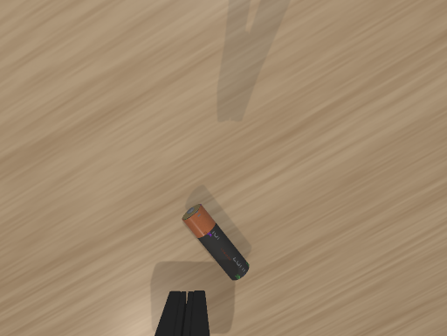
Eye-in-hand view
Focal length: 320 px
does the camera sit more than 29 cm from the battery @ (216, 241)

No.

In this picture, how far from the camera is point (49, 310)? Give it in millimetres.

209 mm.

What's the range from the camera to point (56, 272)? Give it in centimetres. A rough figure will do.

20 cm.

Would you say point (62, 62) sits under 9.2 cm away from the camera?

No.

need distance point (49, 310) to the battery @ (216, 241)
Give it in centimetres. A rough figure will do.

12 cm.

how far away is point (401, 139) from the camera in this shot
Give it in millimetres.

195 mm.

